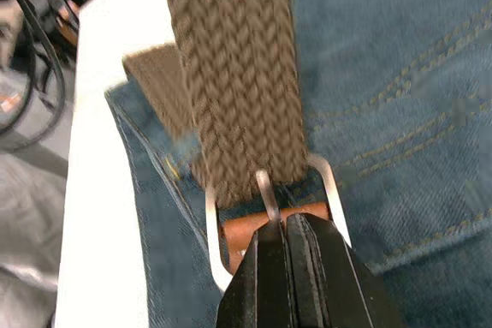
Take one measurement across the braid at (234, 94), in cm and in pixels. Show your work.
Actual size ≈ 3.1 cm
Endpoints: (188, 99), (299, 88)
Size in the image = √((299 − 188)² + (99 − 88)²) = 112 px
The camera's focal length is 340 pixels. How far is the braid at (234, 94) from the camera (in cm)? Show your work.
Depth = focal length × actual size / size in the image = 340 × 3.1 / 112 = 9.4 cm
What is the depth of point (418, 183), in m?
0.096
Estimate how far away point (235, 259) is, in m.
0.098
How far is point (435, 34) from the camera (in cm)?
12.0
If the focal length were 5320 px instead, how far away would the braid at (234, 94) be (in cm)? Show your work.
Depth = focal length × actual size / size in the image = 5320 × 3.1 / 112 = 147.2 cm
